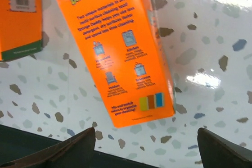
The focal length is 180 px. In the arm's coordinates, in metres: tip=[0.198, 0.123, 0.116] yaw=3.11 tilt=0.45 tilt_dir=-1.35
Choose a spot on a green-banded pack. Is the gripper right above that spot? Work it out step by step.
Green-banded pack: pixel (18, 26)
Spot straight below the gripper: (150, 111)
Gap right in the image ≈ -0.146 m
Gap up in the image ≈ 0.080 m
Image right, in the arm's axes = (cos(yaw), sin(yaw)) = (cos(3.11), sin(3.11)) = (-1.000, 0.032)
Image up, in the arm's axes = (-sin(yaw), cos(yaw)) = (-0.032, -1.000)
Move = gap right × image right + gap up × image up = -0.146 × (-1.000, 0.032) + 0.080 × (-0.032, -1.000) = (0.143, -0.085) m
Goal = tip + move = (0.198, 0.123) + (0.143, -0.085) = (0.341, 0.038) m
Length of the move = √(0.143² + (-0.085)²) = 0.166 m
Lined up (within 0.02 m)? 0.166 ≥ 0.02, so no
